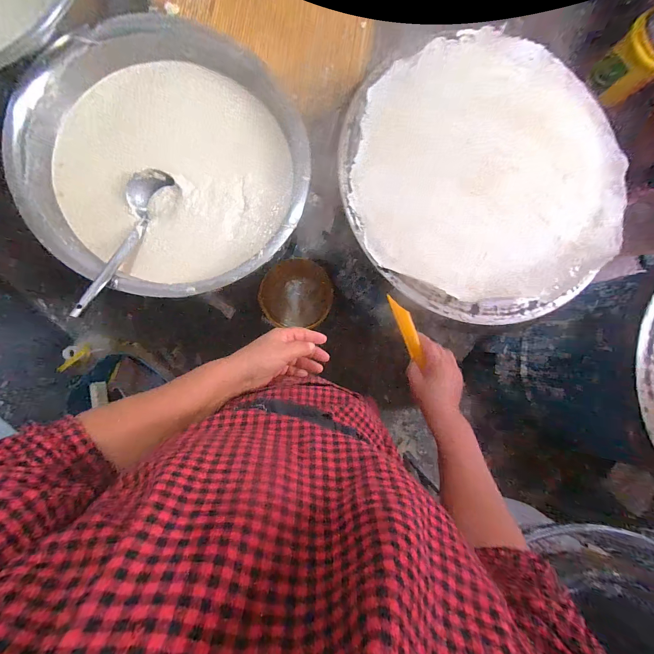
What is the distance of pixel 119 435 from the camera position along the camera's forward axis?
0.269m

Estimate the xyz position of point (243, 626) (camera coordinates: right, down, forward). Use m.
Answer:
(-0.036, 0.130, 0.125)

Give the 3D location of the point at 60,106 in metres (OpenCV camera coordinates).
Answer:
(-0.519, -0.430, 0.562)

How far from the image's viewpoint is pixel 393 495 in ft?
0.606

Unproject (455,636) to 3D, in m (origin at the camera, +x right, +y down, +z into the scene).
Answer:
(0.064, 0.153, 0.142)

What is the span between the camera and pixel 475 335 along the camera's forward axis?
3.831 feet

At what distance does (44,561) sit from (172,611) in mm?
80

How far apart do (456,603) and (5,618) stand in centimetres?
20.6

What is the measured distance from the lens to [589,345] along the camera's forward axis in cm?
76.6

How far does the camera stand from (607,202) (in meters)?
0.617

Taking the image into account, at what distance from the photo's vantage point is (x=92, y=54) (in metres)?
0.572

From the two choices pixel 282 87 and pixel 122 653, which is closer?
pixel 122 653

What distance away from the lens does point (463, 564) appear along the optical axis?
0.573 feet

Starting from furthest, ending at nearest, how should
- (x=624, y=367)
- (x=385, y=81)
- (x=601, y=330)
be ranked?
(x=601, y=330)
(x=624, y=367)
(x=385, y=81)

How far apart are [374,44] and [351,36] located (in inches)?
2.70

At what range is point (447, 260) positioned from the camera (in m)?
0.592

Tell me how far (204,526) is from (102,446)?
0.569 feet

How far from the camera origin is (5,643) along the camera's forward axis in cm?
10.9

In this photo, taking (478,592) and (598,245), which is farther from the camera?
(598,245)

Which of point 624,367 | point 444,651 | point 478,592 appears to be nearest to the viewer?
point 444,651

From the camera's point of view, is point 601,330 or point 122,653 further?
point 601,330

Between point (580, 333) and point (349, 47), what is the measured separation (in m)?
1.014

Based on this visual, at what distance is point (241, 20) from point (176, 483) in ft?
3.609
